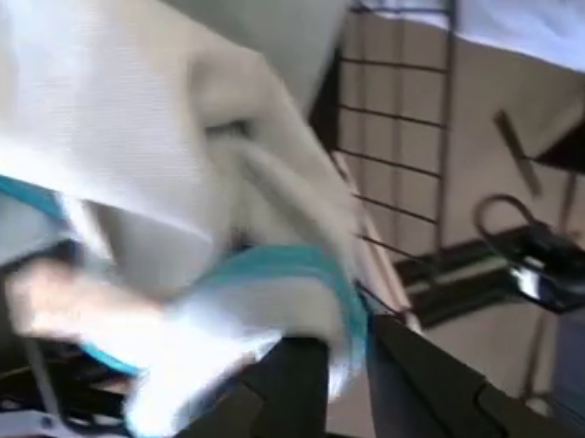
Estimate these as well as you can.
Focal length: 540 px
| depth reading for pixel (x=444, y=407) (centimeters) | 7 |
| pixel (x=406, y=353) camera distance (centimeters) | 8 |
| which nearer pixel (x=99, y=422) or pixel (x=480, y=387) | pixel (x=480, y=387) |
| pixel (x=99, y=422) to pixel (x=472, y=293) dist (centimeters) | 33 |
